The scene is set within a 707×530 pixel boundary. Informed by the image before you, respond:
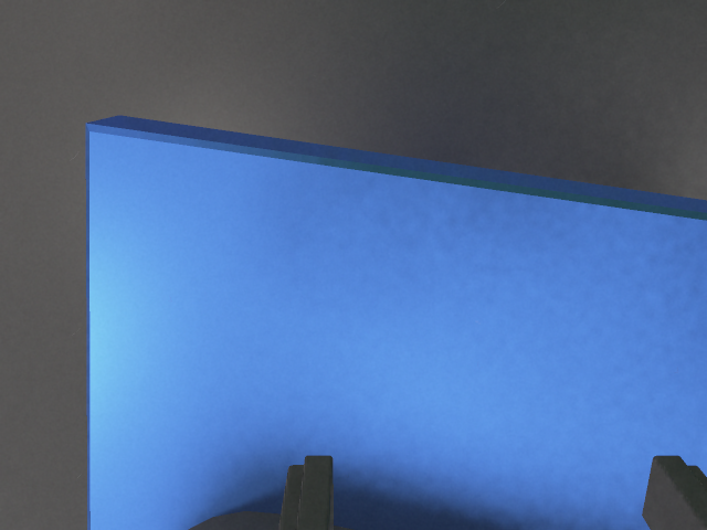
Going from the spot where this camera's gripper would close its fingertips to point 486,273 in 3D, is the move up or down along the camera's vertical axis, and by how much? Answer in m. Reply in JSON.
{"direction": "up", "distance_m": 0.045}

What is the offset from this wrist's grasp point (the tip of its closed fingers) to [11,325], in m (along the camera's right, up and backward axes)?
(-0.539, -0.042, -0.783)

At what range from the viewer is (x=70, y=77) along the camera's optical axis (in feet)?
2.614

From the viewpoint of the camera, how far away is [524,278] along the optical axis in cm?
19.6

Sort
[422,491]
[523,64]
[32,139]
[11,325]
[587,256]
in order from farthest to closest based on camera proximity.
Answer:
[11,325]
[32,139]
[523,64]
[422,491]
[587,256]

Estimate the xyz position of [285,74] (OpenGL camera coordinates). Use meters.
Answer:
(-0.087, 0.244, -0.786)

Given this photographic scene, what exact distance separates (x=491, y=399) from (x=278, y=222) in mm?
94

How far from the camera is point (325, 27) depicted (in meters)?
0.766

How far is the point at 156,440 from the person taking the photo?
8.70 inches

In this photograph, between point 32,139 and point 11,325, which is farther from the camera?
point 11,325

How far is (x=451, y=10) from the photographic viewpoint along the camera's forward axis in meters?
0.755

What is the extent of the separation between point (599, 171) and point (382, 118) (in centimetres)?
29.5

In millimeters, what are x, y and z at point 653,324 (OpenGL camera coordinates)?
(97, -19, -200)

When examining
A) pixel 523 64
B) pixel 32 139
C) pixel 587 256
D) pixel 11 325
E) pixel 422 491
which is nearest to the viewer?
pixel 587 256

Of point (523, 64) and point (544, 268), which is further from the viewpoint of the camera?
point (523, 64)

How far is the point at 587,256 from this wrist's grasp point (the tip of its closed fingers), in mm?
90

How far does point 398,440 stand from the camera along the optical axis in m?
0.217

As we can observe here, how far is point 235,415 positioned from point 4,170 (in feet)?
2.564

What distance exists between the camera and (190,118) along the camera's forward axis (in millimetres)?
808

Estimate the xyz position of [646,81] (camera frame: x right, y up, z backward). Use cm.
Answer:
(36.9, 23.2, -77.4)

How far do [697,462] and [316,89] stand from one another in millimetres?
668

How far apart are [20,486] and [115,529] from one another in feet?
3.082

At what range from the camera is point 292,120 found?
0.805 metres

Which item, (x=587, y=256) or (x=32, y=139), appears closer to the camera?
(x=587, y=256)

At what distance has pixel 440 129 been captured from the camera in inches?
31.58

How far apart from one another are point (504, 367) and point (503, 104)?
646 mm

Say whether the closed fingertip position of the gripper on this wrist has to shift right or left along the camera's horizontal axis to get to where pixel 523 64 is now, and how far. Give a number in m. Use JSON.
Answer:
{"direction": "right", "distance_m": 0.184}
